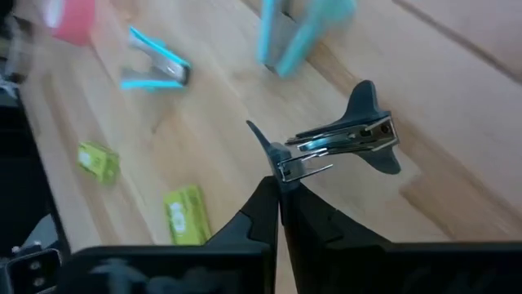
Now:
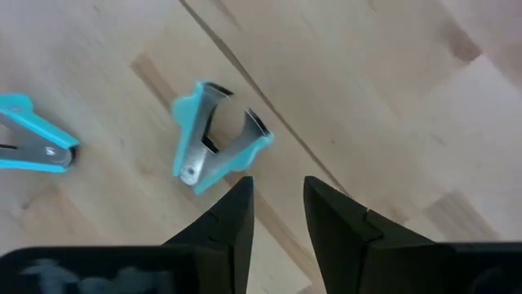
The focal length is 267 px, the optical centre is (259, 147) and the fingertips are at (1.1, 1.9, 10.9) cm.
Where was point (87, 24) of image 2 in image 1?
out of view
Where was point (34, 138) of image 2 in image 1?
[160, 59]
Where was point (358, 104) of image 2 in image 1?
out of view
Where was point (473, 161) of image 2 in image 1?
out of view
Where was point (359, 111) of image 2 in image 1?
out of view
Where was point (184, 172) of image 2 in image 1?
[267, 55]
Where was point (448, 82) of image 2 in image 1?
out of view
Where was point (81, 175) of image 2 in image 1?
[191, 93]
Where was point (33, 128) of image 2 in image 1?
[157, 49]
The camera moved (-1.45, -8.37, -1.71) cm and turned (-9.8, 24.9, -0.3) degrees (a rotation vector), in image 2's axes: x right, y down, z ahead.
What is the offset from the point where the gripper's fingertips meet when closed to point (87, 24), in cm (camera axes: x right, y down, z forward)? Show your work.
Same point in image 1: out of view, so can't triangulate
Depth by eye ≈ 14.4 cm
Right of the camera = (x - centre x) · depth / focal length = (87 - 259) · 14.4 / 267 = -9.3 cm
Down from the camera = (y - centre y) · depth / focal length = (24 - 147) · 14.4 / 267 = -6.6 cm
From the fingertips = (right, down, depth) - fingertips = (-9.3, -6.6, 14.4) - (1.1, 1.9, 10.9) = (-10.4, -8.5, 3.5) cm
Between the fingers? no
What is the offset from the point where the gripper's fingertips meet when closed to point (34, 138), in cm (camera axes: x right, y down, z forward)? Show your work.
Same point in image 1: (160, 59)
Lens distortion: small
Without the rotation = (160, 59) rotated by (9.8, -24.9, 0.3) degrees = (-31, -40)
Disparity in y = -40 - 138 = -178 px
Pixels from centre = -40 - 147 = -187 px
Depth = (focal length · move down - pixels from centre · move ahead) / disparity = (267 · (-8.37) - (-187) · (-1.71)) / (-178) = (-2234.79 - 319.77) / (-178) = -2554.56 / (-178) = 14.4 cm
Right of the camera ≈ -12.3 cm
Down from the camera ≈ -0.5 cm
From the fingertips = (right, down, depth) - fingertips = (-12.3, -0.5, 14.4) - (1.1, 1.9, 10.9) = (-13.4, -2.4, 3.5) cm
Between the fingers? no
